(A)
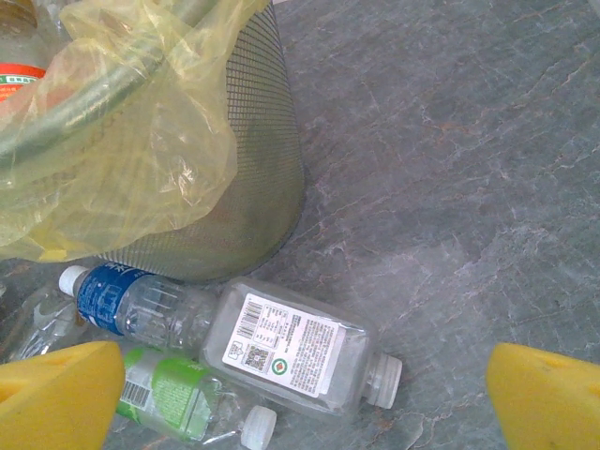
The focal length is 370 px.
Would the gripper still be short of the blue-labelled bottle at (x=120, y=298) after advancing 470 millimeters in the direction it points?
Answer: nope
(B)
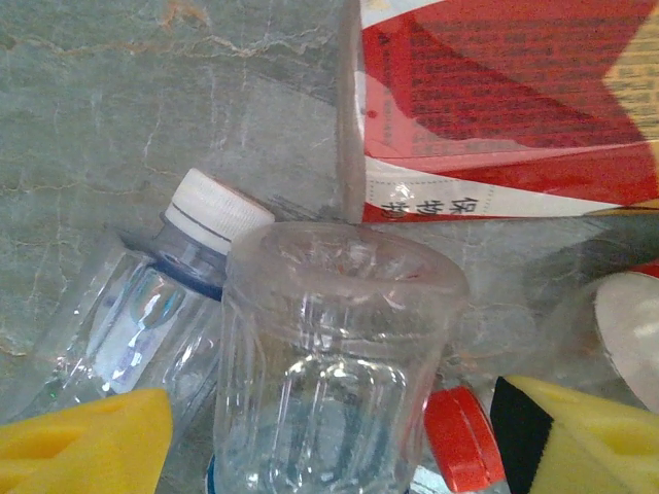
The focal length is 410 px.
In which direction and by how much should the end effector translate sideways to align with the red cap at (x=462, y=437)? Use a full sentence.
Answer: Measured sideways from the fingers, the position of the red cap at (x=462, y=437) is 42 millimeters right.
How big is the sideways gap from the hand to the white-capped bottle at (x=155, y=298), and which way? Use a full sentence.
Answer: The left-right offset of the white-capped bottle at (x=155, y=298) with respect to the end effector is 50 millimeters left.
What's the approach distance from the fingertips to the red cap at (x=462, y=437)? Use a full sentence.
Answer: The red cap at (x=462, y=437) lies ahead of the gripper tips, along the gripper axis, by 20 millimeters.
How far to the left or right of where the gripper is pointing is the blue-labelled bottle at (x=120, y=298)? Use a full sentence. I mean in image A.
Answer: Compared with the fingertips, the blue-labelled bottle at (x=120, y=298) sits off to the side by 165 millimeters left.
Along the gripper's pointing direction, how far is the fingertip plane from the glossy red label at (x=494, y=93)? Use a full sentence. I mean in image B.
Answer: The fingertips would come level with the glossy red label at (x=494, y=93) after a forward move of 32 millimeters.
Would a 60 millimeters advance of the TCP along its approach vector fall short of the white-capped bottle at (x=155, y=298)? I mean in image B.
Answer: nope
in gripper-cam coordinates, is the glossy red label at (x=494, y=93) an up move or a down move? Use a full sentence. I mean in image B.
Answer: Judging by the wrist camera, the tool tip reaches alignment with the glossy red label at (x=494, y=93) by moving up.
